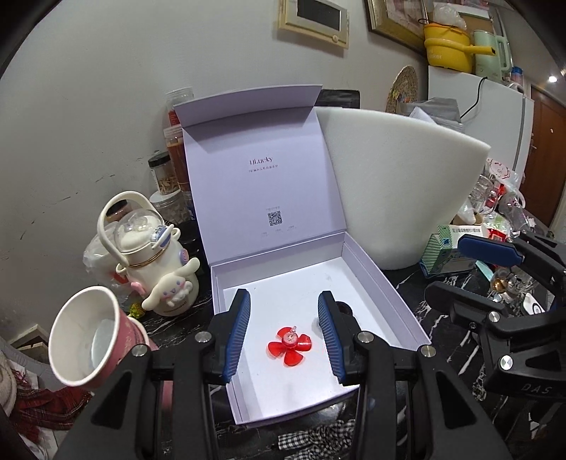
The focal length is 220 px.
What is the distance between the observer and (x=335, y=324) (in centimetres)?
8.8

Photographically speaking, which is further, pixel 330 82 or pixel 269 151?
pixel 330 82

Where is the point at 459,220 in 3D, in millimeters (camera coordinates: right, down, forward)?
(341, -36, 312)

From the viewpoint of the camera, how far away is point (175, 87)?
1.086ft

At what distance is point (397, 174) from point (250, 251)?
23.8 centimetres

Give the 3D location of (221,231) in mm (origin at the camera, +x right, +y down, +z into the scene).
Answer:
(-87, -12, 306)

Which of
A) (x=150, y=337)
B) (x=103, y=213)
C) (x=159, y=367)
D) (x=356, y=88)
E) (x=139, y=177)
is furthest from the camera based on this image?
(x=356, y=88)

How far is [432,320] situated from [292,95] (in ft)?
1.34

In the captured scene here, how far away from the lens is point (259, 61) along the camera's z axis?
0.38 metres

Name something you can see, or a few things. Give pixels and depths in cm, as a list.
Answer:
- box (386, 282): 26.0 cm
- red propeller (288, 344): 23.5 cm

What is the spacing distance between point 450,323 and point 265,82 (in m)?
0.61

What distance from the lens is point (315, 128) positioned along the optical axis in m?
0.33

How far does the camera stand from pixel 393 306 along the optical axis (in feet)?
0.82

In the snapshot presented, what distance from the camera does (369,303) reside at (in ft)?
0.97

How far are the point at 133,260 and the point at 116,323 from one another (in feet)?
0.47

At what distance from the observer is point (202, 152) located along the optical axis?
0.29 m

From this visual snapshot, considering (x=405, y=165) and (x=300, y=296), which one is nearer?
(x=405, y=165)

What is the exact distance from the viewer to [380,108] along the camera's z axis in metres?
0.63
